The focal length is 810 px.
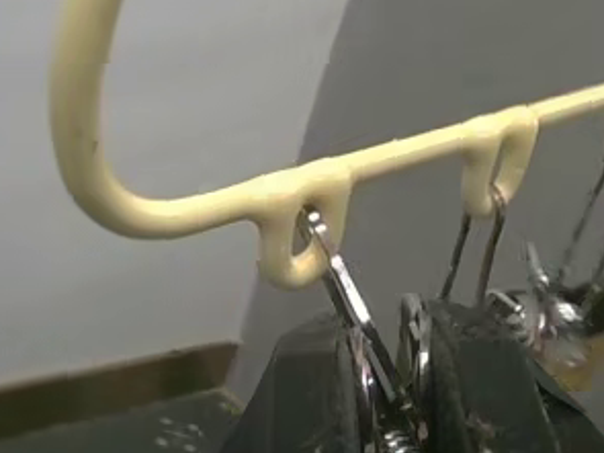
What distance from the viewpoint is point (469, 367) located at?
0.267 ft

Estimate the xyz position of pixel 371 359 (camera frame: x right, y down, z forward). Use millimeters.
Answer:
(8, 16, 95)

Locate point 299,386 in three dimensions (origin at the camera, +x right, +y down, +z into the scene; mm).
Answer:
(0, 16, 82)

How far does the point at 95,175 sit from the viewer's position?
8.5 centimetres

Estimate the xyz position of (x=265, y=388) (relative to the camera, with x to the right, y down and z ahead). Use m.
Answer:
(-0.004, 0.017, 0.083)

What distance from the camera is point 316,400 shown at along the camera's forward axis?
0.079 metres

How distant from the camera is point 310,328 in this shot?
0.096m

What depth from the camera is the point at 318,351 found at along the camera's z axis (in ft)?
0.292

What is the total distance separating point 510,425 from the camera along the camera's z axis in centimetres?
7.2

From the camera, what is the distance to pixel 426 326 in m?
0.093

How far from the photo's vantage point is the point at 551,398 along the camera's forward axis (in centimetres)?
7.9

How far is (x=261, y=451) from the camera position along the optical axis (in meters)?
0.073
